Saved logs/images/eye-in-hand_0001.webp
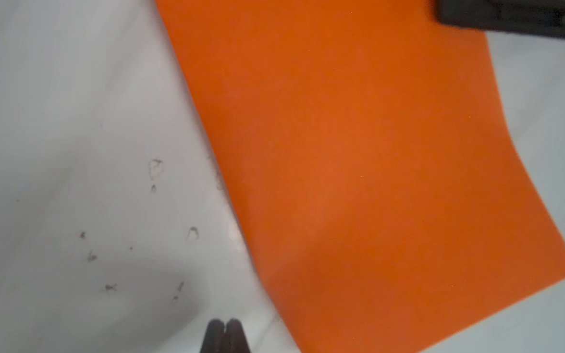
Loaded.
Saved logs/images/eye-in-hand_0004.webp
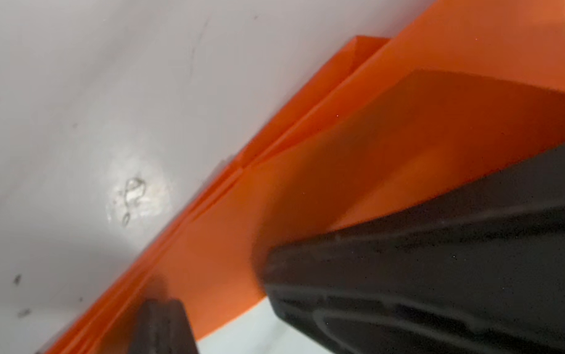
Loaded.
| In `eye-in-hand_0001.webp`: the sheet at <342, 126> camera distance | 4.4 inches. |
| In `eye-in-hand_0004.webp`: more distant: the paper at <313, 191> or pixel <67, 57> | The paper at <313, 191>. |
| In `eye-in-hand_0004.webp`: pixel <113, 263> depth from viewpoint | 3.5 inches. |
